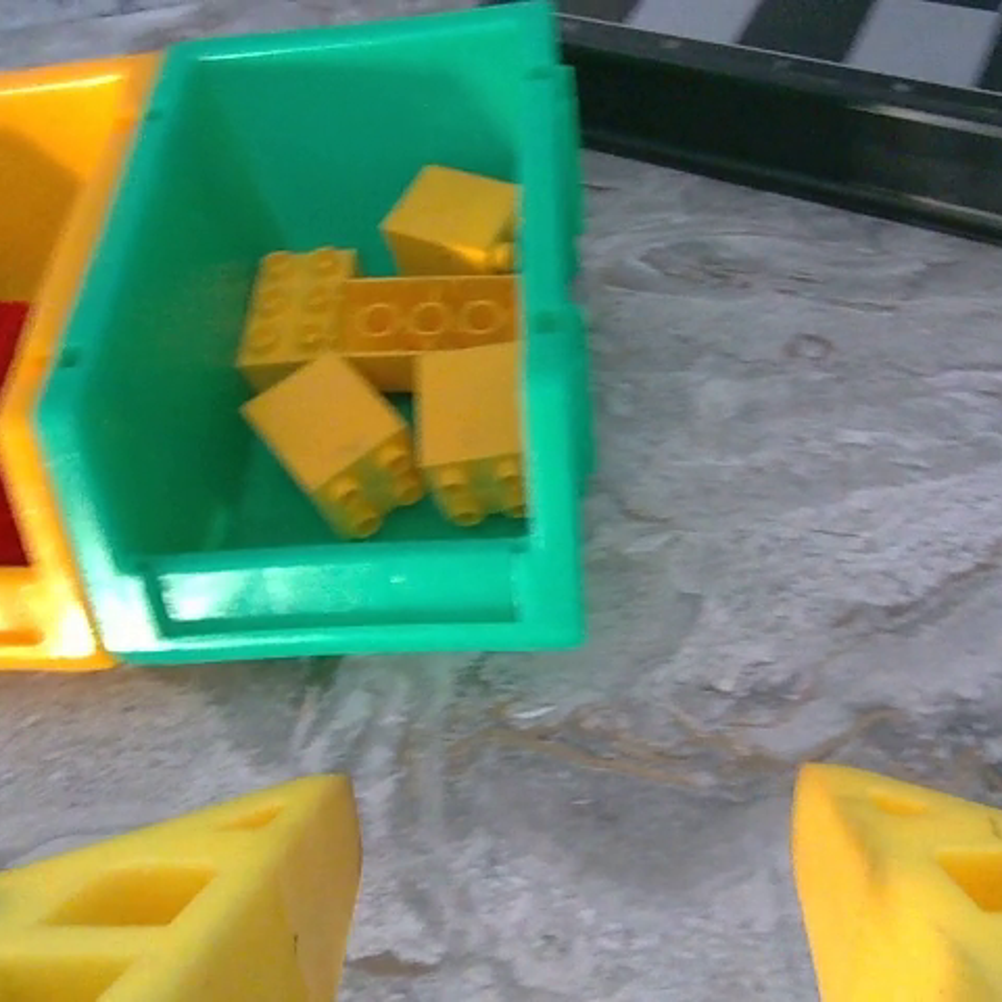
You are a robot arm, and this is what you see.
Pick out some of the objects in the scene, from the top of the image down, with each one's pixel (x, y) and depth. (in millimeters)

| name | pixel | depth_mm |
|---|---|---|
| yellow toy brick | [449, 222] | 261 |
| yellow toy brick | [295, 305] | 268 |
| yellow toy brick | [387, 322] | 260 |
| yellow toy brick | [468, 401] | 226 |
| yellow toy brick | [339, 439] | 224 |
| green plastic bin | [191, 541] | 225 |

